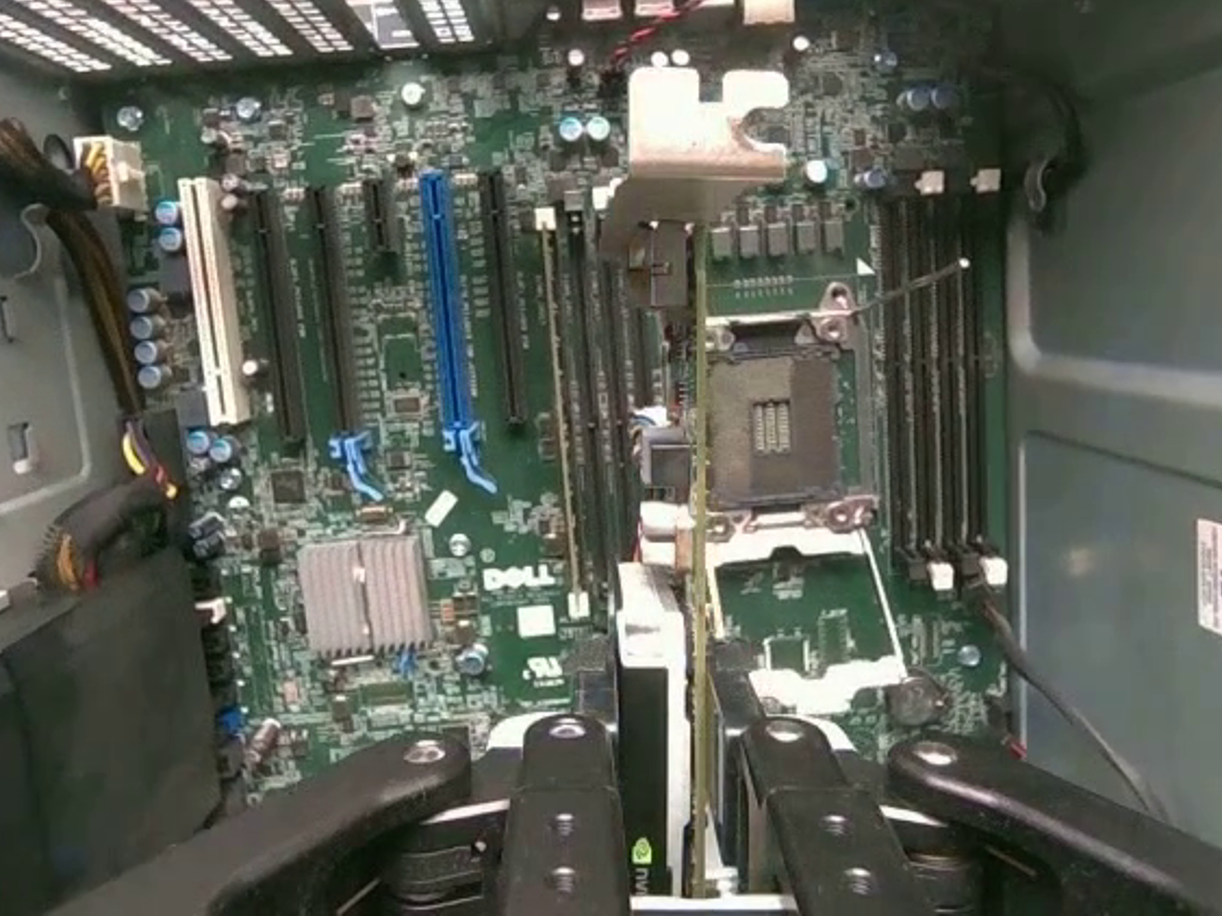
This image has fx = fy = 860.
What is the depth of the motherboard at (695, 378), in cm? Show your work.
Physical size ~ 30.2 cm
Opposite edges: (186, 447), (999, 338)
Size in pixels = sqrt((999 - 186)**2 + (447 - 338)**2) = 820 px
Distance from the camera = focal length * physical size / size in pixels = 860 * 30.2 / 820 = 31.7 cm
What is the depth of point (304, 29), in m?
0.264
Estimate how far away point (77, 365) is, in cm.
28.5
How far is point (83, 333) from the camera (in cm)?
28.9
